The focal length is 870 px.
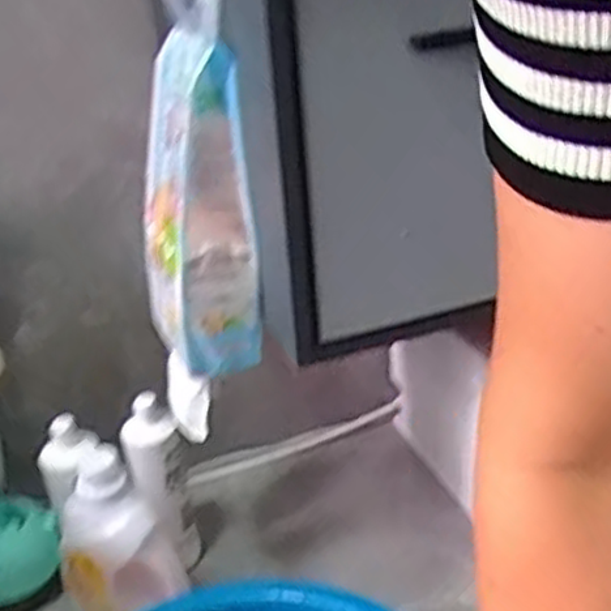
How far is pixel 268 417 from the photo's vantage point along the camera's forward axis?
1.43 m

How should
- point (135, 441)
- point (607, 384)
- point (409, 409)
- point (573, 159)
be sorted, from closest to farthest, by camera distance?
1. point (573, 159)
2. point (607, 384)
3. point (135, 441)
4. point (409, 409)

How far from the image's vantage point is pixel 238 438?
1405 mm

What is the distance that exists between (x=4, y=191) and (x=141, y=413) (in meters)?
0.35

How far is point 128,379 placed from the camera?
4.755 feet

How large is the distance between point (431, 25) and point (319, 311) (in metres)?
0.28

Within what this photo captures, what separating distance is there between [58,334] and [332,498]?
1.625 feet

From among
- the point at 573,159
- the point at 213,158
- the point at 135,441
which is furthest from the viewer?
the point at 135,441

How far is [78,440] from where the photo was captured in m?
1.14

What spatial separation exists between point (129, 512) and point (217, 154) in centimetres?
42.7

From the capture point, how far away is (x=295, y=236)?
80.6cm

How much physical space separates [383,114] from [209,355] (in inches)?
12.90

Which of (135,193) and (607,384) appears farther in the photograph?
(135,193)

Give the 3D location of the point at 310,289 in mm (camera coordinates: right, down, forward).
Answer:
(4, -16, 835)

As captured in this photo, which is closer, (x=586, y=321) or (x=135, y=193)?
(x=586, y=321)

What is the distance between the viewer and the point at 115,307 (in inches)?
54.69

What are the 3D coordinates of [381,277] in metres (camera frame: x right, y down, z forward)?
(0.074, -0.027, 0.852)

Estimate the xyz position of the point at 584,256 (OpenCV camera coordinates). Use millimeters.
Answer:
(84, -15, 269)

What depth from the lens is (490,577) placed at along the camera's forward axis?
0.33 meters

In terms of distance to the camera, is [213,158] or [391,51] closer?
[391,51]

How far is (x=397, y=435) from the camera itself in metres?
1.47

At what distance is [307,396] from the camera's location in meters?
1.45

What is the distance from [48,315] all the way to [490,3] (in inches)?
43.97
